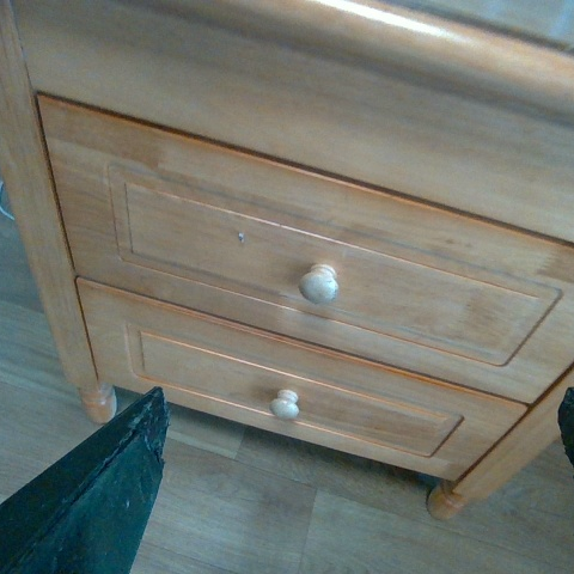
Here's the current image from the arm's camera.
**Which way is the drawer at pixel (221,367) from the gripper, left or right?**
left

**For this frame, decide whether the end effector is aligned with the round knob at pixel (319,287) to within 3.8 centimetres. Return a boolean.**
false

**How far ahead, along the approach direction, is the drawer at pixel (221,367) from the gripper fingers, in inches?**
about 9.9 inches

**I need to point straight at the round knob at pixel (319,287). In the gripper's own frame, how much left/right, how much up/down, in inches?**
0.3 inches to the left, 3.1 inches down

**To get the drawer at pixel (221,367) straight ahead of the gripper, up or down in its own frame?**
down

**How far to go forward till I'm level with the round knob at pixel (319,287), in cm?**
about 18.8 centimetres

